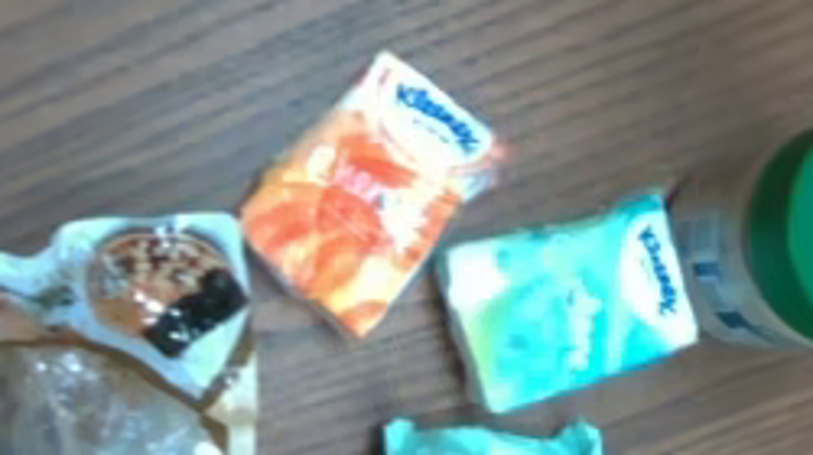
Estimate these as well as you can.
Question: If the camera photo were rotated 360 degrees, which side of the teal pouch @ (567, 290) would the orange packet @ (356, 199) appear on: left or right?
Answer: left

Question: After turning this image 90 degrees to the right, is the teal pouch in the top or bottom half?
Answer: bottom

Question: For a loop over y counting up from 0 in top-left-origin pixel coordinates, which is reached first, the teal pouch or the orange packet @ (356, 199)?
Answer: the orange packet

